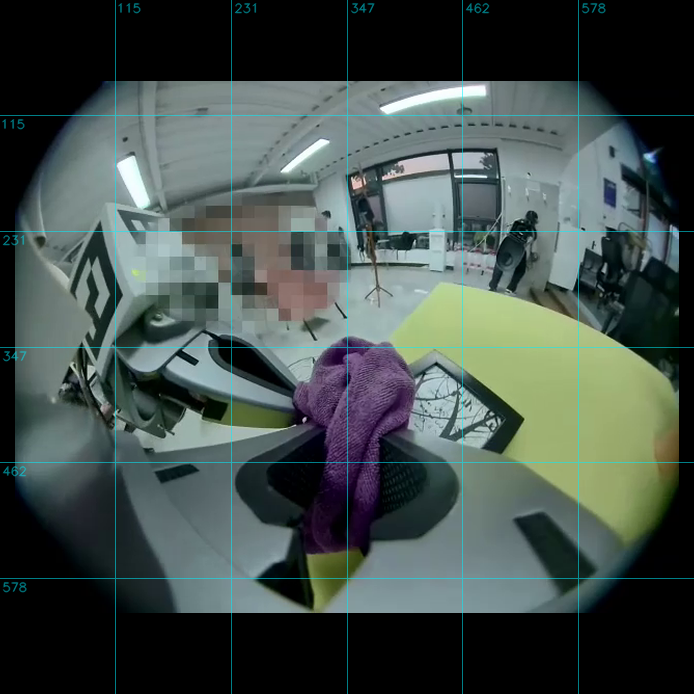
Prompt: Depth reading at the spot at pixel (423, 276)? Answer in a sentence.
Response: The distance from the camera to the spot at pixel (423, 276) comes out to 2.69 m.

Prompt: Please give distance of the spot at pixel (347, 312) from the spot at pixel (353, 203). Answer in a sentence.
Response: The distance of the spot at pixel (347, 312) from the spot at pixel (353, 203) is about 3.68 m.

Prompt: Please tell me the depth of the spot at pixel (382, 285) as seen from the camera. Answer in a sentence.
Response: The depth at the spot at pixel (382, 285) is 2.64 m.

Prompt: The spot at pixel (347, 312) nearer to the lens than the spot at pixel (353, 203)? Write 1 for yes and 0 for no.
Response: 1

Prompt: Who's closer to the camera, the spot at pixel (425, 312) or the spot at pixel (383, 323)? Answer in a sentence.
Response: Of the spot at pixel (425, 312) and the spot at pixel (383, 323), the lower depth value goes to the spot at pixel (425, 312).

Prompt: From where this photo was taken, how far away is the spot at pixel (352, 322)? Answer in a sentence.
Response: The image puts the spot at pixel (352, 322) at a depth of 1.85 m.

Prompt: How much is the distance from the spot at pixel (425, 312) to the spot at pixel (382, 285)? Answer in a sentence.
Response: The estimated distance from the spot at pixel (382, 285) to the spot at pixel (425, 312) is 2.62 m.

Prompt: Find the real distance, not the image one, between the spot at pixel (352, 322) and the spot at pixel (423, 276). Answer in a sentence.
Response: In the real scene, the spot at pixel (352, 322) and the spot at pixel (423, 276) are separated by 1.92 m, point to point.

